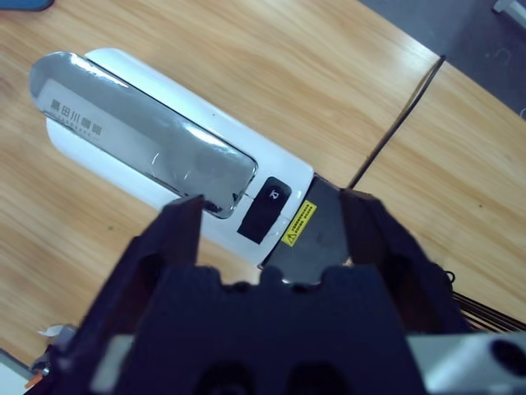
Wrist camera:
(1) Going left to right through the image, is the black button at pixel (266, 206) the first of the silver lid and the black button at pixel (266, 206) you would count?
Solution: No
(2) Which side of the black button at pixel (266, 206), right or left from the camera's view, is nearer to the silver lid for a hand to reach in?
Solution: Left
